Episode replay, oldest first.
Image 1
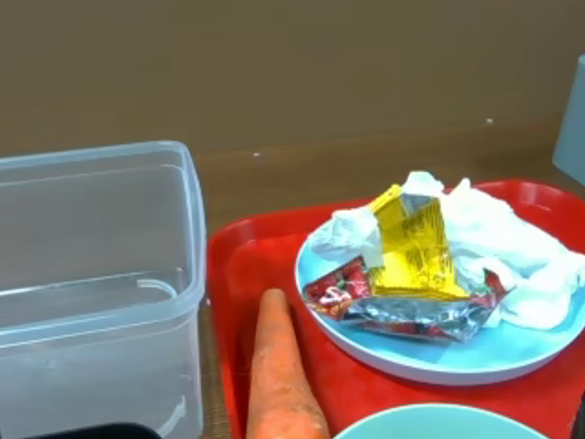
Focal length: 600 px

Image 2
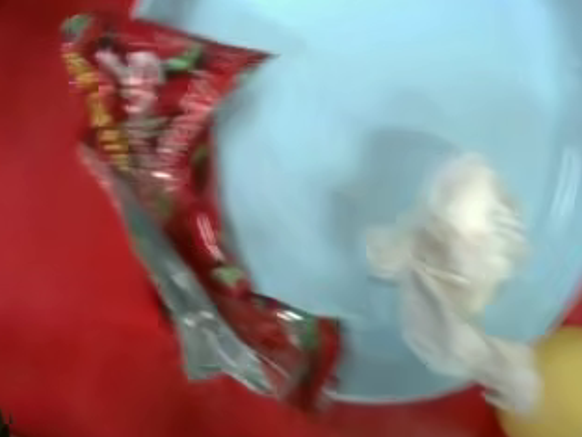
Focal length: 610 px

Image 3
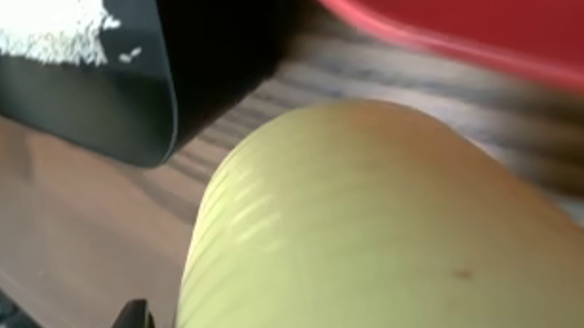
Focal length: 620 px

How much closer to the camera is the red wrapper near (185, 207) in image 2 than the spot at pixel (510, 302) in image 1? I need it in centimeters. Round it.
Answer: 19 cm.
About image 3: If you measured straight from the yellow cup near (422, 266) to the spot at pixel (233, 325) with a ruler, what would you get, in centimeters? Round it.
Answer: 2 cm.
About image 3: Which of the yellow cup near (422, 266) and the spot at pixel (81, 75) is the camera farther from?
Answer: The spot at pixel (81, 75).
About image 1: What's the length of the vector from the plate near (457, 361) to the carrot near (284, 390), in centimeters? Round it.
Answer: 11 cm.
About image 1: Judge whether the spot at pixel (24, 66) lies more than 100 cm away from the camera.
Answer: No.
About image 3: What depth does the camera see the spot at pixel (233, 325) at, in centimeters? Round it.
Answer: 7 cm.
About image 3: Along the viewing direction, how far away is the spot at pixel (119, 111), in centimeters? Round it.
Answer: 20 cm.
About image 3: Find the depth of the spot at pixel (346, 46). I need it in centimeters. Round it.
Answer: 16 cm.
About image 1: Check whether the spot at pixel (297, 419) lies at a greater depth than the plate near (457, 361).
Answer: No.
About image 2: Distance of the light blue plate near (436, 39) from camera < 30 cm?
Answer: Yes.
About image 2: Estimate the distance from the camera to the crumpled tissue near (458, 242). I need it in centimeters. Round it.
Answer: 19 cm.
